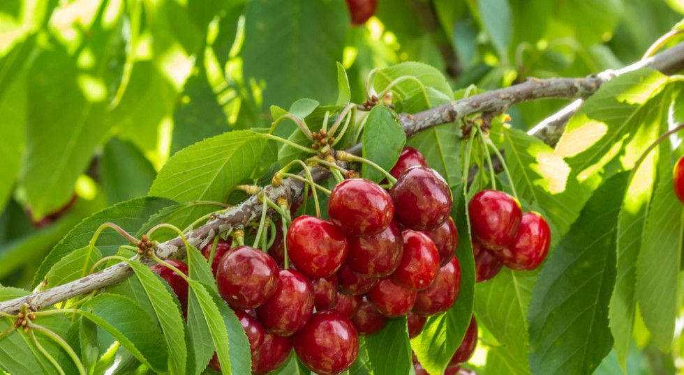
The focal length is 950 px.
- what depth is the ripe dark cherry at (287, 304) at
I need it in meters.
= 0.34
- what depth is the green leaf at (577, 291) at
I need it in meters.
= 0.41
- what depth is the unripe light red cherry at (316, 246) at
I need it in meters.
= 0.34
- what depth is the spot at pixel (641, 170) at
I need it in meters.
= 0.43
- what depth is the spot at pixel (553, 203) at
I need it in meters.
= 0.43
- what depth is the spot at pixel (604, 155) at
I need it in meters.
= 0.43
